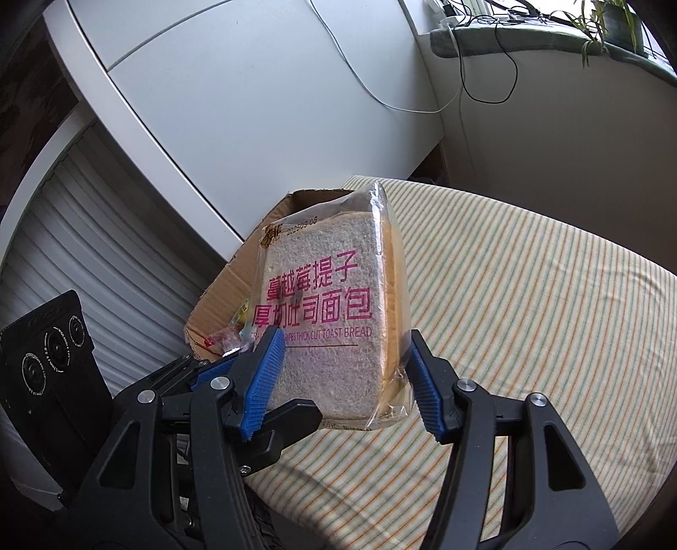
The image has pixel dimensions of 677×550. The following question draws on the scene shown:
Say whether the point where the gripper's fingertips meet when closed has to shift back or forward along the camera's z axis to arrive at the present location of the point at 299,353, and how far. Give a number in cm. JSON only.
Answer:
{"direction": "back", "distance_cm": 1.9}

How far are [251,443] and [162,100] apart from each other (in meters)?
0.351

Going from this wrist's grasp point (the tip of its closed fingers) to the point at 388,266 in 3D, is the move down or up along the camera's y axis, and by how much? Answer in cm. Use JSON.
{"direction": "up", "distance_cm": 3.7}

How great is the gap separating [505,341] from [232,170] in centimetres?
37.5

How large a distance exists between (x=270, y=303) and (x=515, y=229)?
0.870 feet

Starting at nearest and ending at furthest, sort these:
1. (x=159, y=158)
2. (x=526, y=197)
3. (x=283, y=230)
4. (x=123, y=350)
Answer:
(x=283, y=230), (x=159, y=158), (x=123, y=350), (x=526, y=197)

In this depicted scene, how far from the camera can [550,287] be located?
0.190m

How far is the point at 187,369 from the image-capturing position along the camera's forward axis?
13.3 cm

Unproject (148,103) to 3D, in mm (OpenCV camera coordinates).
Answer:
(-230, -196, 201)

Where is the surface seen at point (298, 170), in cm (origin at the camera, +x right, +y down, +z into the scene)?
(-6.5, -15.3, 39.1)

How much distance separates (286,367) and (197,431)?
0.063 meters

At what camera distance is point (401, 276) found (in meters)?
0.109

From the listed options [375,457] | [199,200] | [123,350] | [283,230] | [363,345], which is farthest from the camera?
[123,350]

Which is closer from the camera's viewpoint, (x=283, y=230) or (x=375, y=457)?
(x=283, y=230)

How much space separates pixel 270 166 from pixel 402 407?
0.358 metres

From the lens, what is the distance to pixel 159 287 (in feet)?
1.331

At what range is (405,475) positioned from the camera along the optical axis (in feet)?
0.500

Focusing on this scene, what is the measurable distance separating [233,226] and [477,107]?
1.978 feet

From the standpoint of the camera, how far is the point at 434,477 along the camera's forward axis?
14.2cm

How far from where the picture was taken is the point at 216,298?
31.7 centimetres

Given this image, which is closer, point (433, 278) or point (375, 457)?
point (375, 457)

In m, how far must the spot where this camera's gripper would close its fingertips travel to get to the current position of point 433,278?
0.162

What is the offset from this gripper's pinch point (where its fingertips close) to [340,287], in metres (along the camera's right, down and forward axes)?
(-0.001, -0.028, -0.023)

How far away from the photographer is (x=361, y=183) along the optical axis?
412 mm

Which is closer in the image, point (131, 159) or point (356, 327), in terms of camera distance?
point (356, 327)

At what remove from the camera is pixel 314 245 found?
0.403ft

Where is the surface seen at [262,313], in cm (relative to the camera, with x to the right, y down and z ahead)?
(-4.1, 2.4, 13.2)
